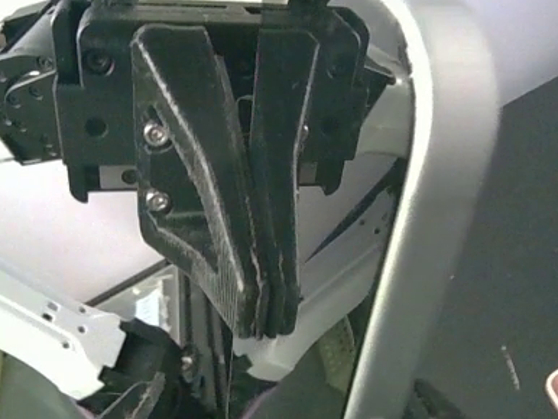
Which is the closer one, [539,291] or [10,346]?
[10,346]

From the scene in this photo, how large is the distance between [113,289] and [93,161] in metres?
0.706

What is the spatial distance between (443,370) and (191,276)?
1.306ft

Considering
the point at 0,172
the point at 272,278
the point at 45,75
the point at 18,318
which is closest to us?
the point at 272,278

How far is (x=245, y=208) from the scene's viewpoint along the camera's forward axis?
0.115 m

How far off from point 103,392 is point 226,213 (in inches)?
15.48

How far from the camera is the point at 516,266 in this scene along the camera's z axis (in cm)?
52.5

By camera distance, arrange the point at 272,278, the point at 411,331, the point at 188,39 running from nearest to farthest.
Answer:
the point at 411,331, the point at 272,278, the point at 188,39

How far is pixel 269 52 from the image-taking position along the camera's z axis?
140 millimetres

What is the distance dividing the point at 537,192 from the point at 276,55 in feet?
1.663

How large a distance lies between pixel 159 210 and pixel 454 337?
1.347 feet

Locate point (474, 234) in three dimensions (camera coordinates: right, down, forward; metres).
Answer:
(0.198, 0.026, 0.577)

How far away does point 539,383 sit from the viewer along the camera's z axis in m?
0.439

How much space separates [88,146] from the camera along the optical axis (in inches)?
6.77

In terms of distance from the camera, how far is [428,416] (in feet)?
0.245

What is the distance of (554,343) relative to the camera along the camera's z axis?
0.456 m

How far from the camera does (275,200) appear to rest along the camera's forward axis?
0.115 m

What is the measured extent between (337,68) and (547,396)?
38.0 cm

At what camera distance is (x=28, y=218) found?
76.1 cm

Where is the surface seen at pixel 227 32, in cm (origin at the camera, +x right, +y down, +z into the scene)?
(-1.4, -4.6, 14.8)

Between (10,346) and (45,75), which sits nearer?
(45,75)

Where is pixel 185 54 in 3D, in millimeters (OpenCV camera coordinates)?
(-23, -38, 136)

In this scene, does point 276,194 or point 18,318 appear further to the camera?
point 18,318
